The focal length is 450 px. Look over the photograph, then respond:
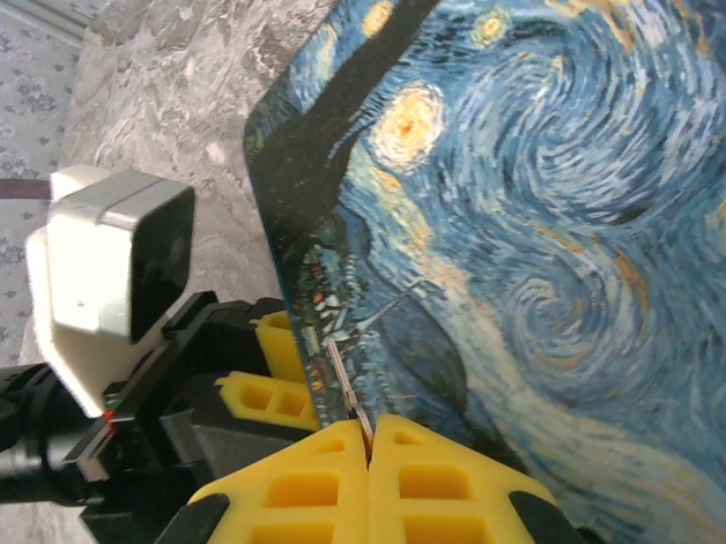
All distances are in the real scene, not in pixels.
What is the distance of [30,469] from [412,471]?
0.160m

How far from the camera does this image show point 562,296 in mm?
89

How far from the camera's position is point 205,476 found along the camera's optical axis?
14.4 cm

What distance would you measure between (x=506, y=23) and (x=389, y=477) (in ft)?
0.320

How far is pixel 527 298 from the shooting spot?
93 millimetres

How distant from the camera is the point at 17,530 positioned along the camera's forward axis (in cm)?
49.3

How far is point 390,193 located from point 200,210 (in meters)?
0.254

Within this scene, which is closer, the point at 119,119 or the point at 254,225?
the point at 254,225

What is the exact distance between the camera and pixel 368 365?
115mm

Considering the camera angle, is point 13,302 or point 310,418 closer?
point 310,418

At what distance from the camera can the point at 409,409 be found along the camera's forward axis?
105 mm

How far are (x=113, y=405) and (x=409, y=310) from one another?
10.3cm

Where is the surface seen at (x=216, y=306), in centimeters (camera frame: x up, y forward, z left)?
(-1.5, 18.8, 6.1)

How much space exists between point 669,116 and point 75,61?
85.6 cm

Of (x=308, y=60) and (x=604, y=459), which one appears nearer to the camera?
(x=604, y=459)

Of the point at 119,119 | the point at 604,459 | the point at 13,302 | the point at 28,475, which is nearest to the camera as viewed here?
the point at 604,459

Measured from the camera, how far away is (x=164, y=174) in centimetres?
38.9

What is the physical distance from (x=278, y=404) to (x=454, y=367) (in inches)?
2.57

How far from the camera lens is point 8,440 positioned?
0.162m

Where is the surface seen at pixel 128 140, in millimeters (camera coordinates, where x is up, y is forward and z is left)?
(135, 460, 241)

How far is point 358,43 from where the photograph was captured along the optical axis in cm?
13.3

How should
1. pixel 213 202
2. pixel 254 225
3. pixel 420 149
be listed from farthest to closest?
pixel 213 202 → pixel 254 225 → pixel 420 149

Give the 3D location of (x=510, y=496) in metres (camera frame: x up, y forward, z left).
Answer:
(-0.031, 0.062, -0.020)
